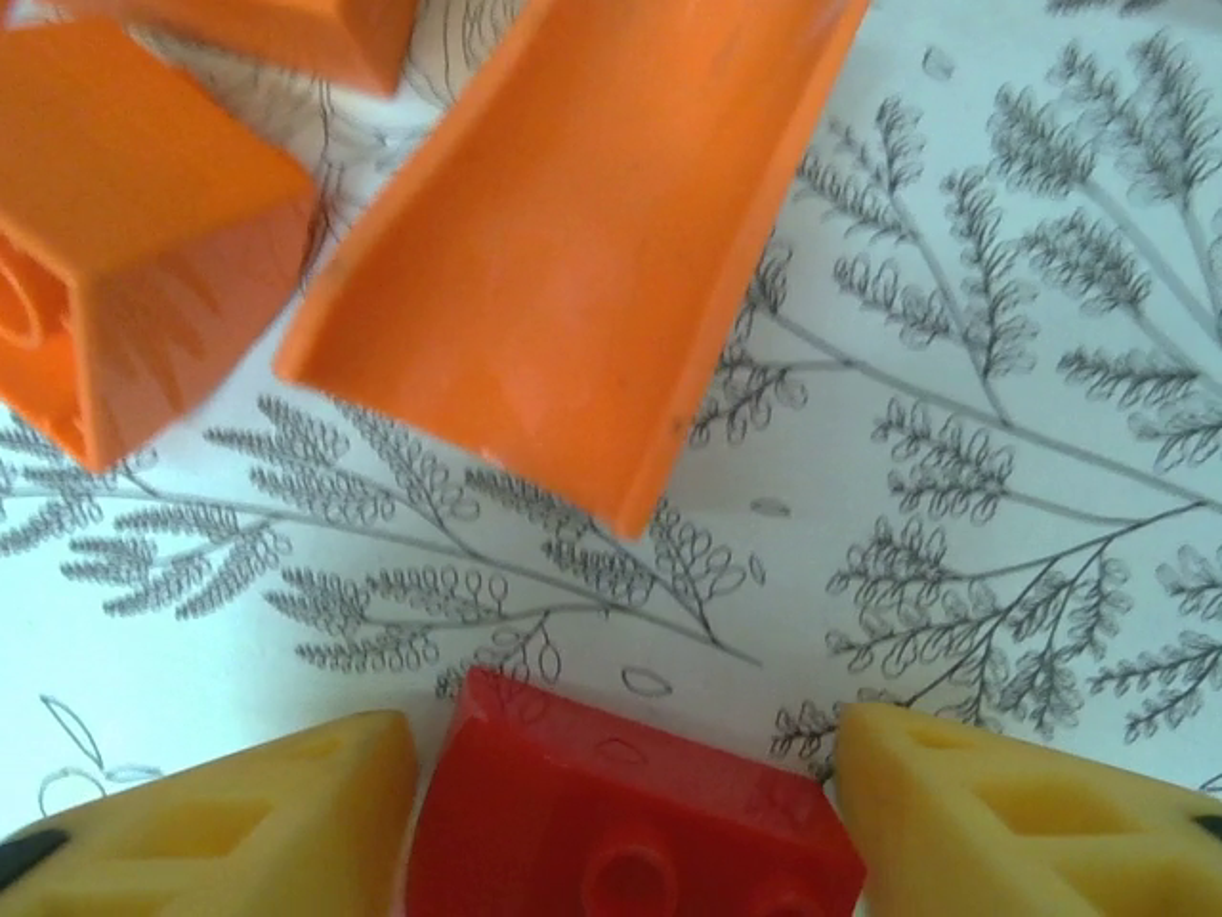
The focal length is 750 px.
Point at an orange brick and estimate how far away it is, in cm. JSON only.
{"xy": [155, 224], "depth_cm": 7.0}
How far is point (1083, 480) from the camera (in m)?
0.095
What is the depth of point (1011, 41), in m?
0.094
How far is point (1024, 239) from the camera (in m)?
0.094
